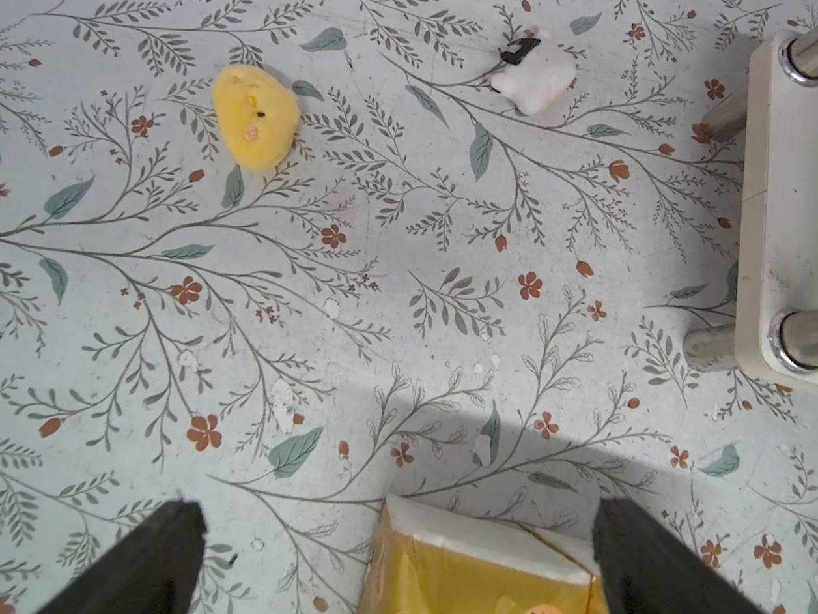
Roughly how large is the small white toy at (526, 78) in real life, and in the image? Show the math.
Actual span ≈ 4.5 cm
Edges: (510, 98), (557, 44)
Span in pixels = √((557 − 510)² + (98 − 44)²) = 72 px
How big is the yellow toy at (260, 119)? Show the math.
Actual span ≈ 5.9 cm
Edges: (244, 66), (274, 166)
Span in pixels = √((274 − 244)² + (166 − 66)²) = 104 px
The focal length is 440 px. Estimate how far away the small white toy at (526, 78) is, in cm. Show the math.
Depth = focal length × actual span / span in pixels = 440 × 4.5 / 72 = 27.5 cm
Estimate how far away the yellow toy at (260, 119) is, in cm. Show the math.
Depth = focal length × actual span / span in pixels = 440 × 5.9 / 104 = 25.0 cm
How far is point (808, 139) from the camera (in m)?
0.239
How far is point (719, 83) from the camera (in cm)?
32.3
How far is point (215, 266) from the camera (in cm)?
25.8
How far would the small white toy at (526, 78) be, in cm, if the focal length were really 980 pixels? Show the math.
Depth = focal length × actual span / span in pixels = 980 × 4.5 / 72 = 61.2 cm
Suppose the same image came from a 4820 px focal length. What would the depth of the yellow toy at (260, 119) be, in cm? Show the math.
Depth = focal length × actual span / span in pixels = 4820 × 5.9 / 104 = 273.4 cm
